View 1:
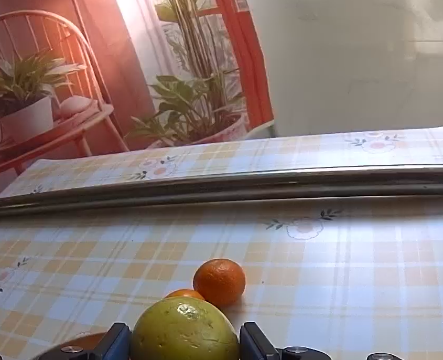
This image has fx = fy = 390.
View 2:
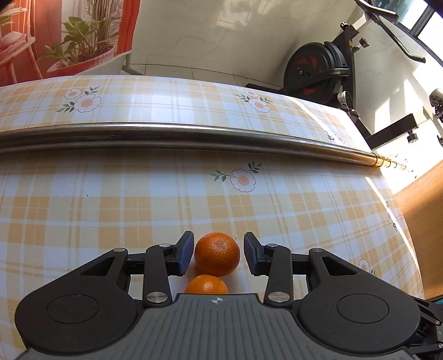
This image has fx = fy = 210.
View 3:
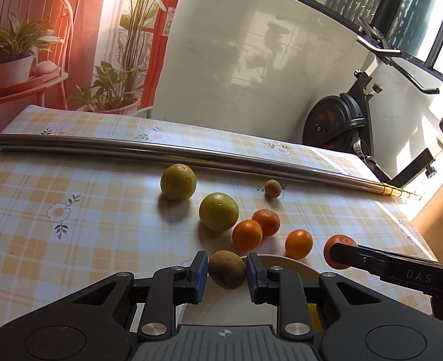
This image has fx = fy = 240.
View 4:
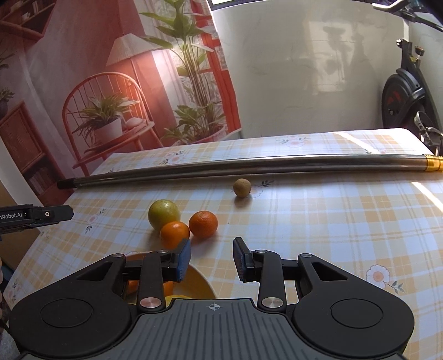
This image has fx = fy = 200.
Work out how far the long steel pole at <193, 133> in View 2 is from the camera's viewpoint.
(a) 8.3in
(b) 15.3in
(a)

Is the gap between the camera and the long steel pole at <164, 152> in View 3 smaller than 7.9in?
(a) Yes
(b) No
(b)

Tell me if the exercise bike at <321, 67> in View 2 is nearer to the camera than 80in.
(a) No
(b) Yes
(b)

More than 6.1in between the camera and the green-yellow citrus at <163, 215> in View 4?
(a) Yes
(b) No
(a)

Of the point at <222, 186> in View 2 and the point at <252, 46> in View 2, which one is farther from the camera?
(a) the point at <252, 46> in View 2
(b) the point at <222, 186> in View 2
(a)

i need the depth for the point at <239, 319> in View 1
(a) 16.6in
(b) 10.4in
(b)

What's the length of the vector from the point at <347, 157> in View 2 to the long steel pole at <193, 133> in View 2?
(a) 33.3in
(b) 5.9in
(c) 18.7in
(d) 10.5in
(d)

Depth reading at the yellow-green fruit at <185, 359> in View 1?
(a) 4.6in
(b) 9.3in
(a)

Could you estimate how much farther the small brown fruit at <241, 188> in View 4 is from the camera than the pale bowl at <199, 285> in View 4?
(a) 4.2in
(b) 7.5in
(a)

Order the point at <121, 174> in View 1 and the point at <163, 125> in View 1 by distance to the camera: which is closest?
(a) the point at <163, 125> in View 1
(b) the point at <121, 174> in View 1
(b)

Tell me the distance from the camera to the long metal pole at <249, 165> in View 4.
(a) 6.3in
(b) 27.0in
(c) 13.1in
(c)

